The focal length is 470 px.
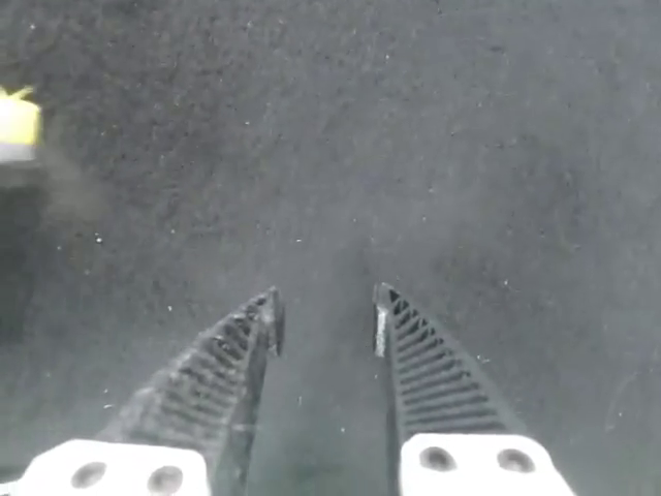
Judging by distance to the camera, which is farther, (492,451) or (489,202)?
(489,202)

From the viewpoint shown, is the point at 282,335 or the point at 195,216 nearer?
the point at 282,335

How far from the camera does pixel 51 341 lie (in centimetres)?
16.1

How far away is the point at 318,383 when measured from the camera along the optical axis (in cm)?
17.8

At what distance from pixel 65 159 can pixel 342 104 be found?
10.0 cm

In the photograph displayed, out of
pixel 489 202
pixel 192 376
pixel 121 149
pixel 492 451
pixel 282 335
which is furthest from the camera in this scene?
pixel 489 202

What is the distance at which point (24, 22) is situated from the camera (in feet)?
0.521

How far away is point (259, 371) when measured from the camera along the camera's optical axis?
11.3cm

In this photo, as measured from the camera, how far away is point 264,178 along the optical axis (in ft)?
0.569

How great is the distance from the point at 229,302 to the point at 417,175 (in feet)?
0.286

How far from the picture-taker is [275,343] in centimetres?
12.3

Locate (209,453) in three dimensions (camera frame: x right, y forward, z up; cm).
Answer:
(-2.0, 8.0, -3.6)

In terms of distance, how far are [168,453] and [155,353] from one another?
0.098m

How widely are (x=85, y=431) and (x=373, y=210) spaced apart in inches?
5.10

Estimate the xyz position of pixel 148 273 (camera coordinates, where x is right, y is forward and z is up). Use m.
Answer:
(-0.063, 0.166, -0.011)

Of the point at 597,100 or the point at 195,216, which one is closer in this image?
the point at 195,216

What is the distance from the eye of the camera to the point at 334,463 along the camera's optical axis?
0.179m

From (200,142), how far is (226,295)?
5.6 centimetres

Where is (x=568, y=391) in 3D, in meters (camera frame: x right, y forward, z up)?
(0.102, 0.198, -0.063)

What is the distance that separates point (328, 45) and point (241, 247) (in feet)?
0.272

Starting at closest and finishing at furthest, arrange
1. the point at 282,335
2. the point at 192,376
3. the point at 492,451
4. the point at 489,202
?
the point at 492,451 → the point at 192,376 → the point at 282,335 → the point at 489,202

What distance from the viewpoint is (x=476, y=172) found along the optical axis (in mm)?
189

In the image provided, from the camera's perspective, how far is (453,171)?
0.614ft
